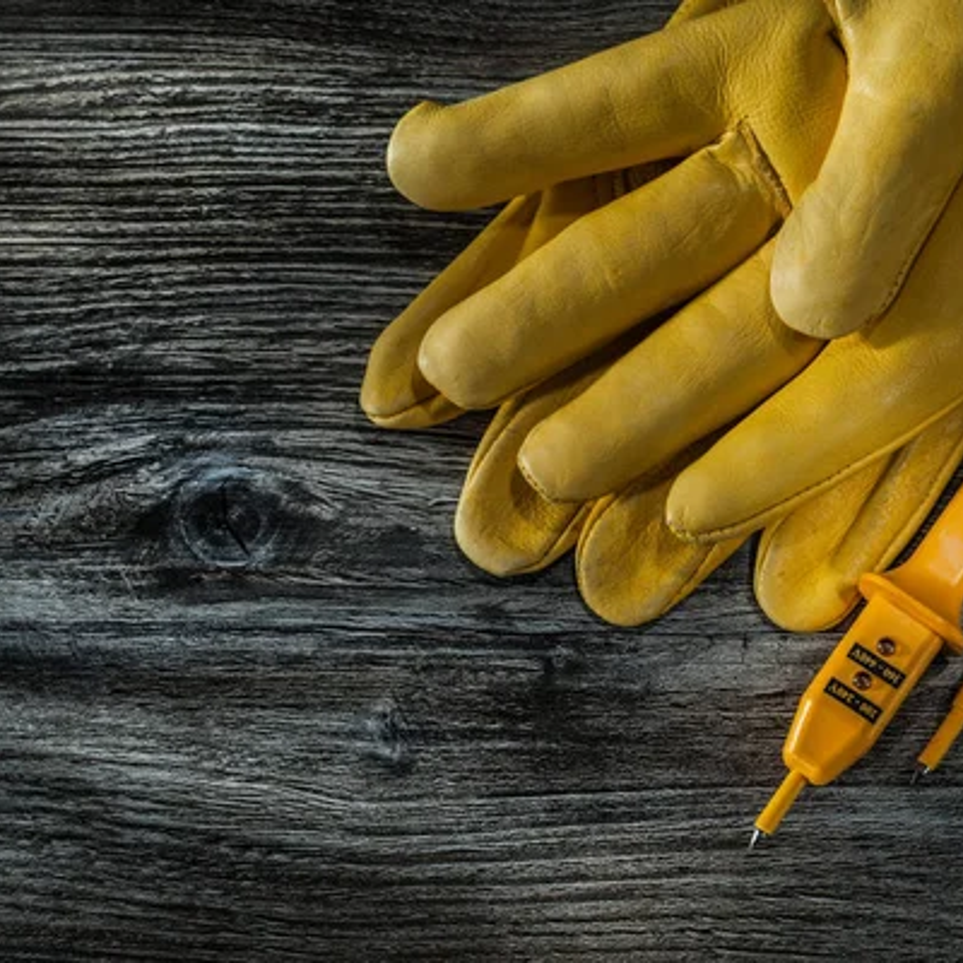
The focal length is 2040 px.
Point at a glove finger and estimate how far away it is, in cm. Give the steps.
Pixel: (603, 278)
Opposite edges: (432, 383), (761, 176)
Apparent size = sqrt((761 - 432)^2 + (383 - 176)^2) = 389 px
True size: about 8.4 cm
Distance from the camera = focal length * true size / apparent size = 2040 * 8.4 / 389 = 44.1 cm
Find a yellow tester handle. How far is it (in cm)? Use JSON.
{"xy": [940, 576], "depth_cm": 45.5}
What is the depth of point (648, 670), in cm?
47.4
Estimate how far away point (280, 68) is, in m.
0.481
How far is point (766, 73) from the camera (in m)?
0.431
